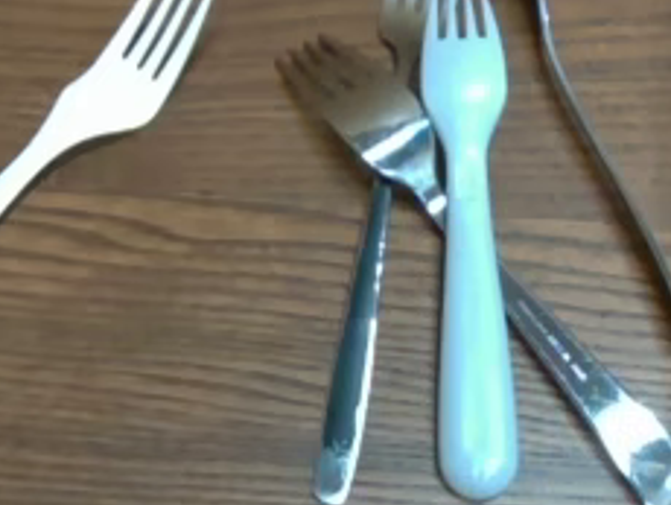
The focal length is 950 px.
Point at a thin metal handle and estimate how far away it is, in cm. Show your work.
Location: (348, 404)
Edges: (330, 504), (384, 181)
Size in pixels = sqrt((384 - 330)^2 + (504 - 181)^2) = 327 px
Actual size ≈ 9.8 cm
Depth = focal length * actual size / size in pixels = 950 * 9.8 / 327 = 28.5 cm
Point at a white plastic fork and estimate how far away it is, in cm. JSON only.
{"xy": [465, 62], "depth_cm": 28.5}
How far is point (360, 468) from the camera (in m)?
0.263
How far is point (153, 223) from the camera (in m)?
0.284
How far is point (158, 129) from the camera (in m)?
0.295
